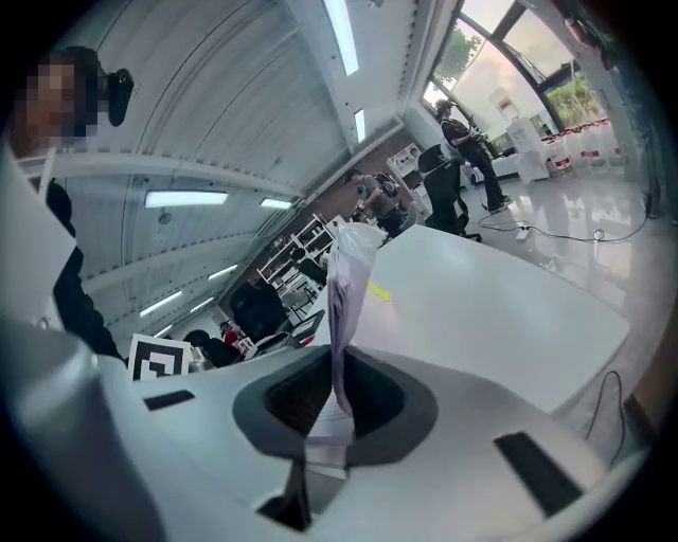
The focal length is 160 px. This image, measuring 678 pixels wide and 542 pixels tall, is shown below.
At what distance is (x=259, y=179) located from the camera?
8.483 ft

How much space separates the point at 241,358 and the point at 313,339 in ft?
3.40

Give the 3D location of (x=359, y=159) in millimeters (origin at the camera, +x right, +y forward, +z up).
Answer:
(581, 3872, 2975)

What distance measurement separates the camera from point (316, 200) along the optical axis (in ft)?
14.19

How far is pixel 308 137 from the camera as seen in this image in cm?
246.5

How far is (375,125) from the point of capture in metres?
3.26

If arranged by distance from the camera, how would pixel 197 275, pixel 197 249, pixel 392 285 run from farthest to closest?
pixel 197 275 > pixel 197 249 > pixel 392 285

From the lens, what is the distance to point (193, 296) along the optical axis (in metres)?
4.09

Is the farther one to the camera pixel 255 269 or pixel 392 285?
pixel 255 269

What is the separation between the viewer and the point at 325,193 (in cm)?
423.6

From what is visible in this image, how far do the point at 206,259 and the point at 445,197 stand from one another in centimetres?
499.7

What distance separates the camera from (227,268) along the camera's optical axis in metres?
4.27

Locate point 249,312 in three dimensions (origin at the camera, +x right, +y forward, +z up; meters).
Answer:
(-0.718, 1.174, -0.364)

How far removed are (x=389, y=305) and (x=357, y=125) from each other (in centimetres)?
351.9

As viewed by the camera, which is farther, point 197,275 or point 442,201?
point 197,275

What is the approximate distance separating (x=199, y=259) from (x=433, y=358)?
15.531 ft

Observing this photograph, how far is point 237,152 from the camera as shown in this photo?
1.76 metres
